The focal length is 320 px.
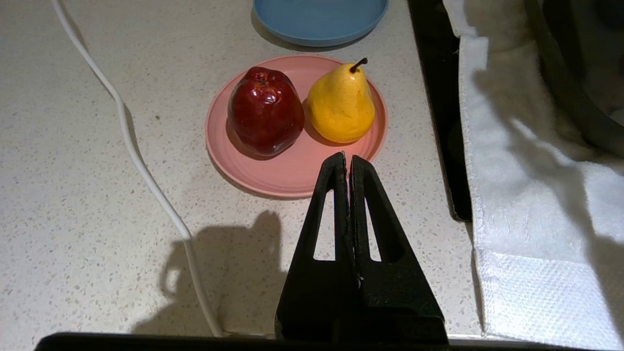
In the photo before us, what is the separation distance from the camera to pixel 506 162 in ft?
1.034

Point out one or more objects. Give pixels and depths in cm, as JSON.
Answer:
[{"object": "pink plate", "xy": [287, 170], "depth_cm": 33.4}]

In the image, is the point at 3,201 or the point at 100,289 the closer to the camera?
the point at 100,289

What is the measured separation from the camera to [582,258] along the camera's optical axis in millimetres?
271

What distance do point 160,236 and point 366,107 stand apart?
0.239 meters

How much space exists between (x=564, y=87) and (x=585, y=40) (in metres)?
0.045

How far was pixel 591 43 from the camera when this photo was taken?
0.286 metres

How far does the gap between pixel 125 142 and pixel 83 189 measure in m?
0.066

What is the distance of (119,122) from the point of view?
0.379 m

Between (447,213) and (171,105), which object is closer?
(447,213)

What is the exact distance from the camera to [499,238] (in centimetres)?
28.1

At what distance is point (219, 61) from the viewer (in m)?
0.424

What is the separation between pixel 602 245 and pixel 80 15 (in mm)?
724

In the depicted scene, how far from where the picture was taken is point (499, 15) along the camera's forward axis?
0.431m

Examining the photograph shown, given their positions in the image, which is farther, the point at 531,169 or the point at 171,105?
the point at 171,105

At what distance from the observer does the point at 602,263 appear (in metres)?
0.269

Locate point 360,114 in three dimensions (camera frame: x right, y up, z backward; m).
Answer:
(0.048, 0.064, -0.319)

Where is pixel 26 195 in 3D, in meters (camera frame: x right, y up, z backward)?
(-0.305, -0.018, -0.334)
